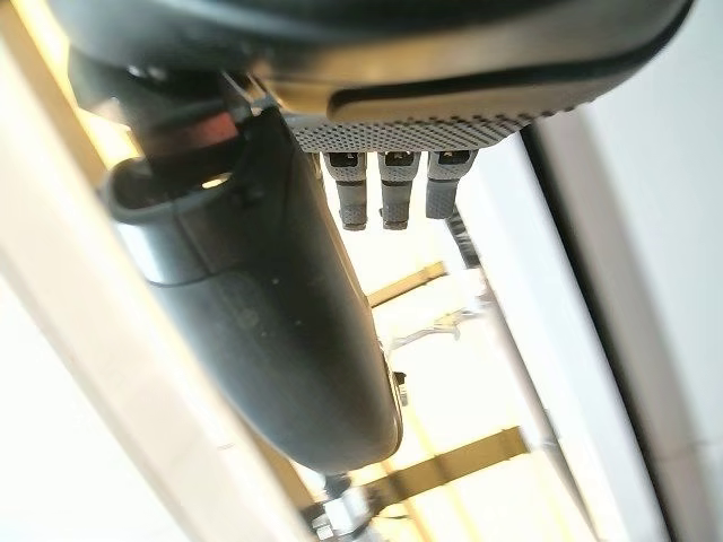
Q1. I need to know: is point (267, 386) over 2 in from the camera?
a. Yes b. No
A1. a

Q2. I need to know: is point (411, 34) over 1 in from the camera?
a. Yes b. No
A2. a

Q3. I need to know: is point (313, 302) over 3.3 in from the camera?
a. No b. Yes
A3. a

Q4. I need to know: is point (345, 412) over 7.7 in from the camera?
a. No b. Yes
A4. a

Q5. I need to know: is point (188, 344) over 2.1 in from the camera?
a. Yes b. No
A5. a

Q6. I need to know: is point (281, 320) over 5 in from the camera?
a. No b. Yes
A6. a

